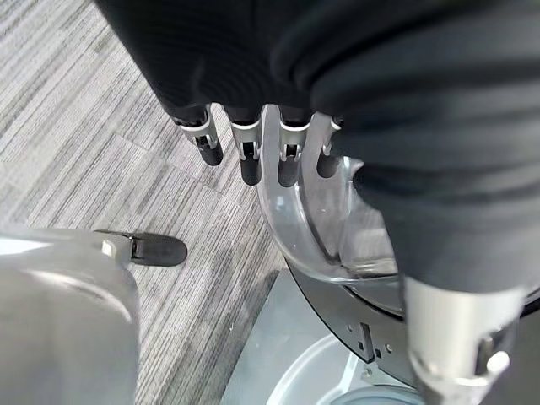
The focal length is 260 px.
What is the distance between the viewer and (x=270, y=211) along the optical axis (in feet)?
1.045

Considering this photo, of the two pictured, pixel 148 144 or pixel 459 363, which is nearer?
pixel 459 363

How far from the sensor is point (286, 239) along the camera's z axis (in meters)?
0.305

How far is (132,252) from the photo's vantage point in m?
0.497

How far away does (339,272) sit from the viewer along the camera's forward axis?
0.976ft

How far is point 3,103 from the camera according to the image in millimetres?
455

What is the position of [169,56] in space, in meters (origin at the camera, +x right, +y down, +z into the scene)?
(-0.027, -0.041, 0.068)

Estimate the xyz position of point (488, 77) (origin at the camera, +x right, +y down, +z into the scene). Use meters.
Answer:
(0.039, -0.026, 0.048)

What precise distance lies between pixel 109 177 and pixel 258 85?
0.530 meters

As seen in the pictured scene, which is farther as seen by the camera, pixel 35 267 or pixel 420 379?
pixel 35 267

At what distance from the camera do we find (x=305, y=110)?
0.092m

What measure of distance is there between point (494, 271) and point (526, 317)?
0.216 m

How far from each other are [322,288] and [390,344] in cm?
9.8

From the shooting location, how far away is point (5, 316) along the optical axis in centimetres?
13.8

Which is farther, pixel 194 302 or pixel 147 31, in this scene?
pixel 194 302

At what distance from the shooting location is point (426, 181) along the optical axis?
2.40 inches

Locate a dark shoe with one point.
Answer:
[153,248]

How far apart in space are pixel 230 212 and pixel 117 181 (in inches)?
8.84
